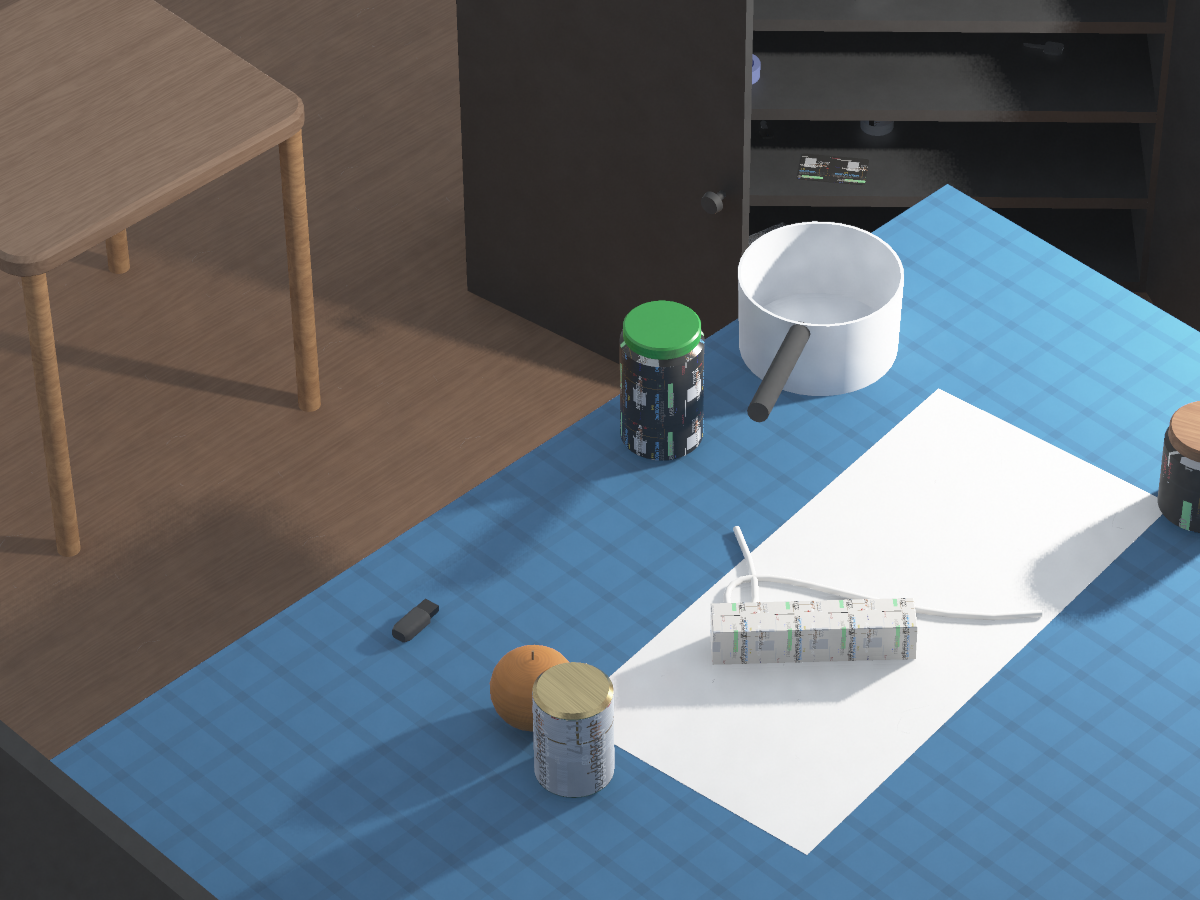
(1) what depth is the pot at (817, 311) at
Solution: 427 cm
(2) depth of the jar at (661, 380)
Solution: 402 cm
(3) Please tell me whether pixel (862, 639) or pixel (44, 657) is farther from the camera.
Solution: Pixel (44, 657)
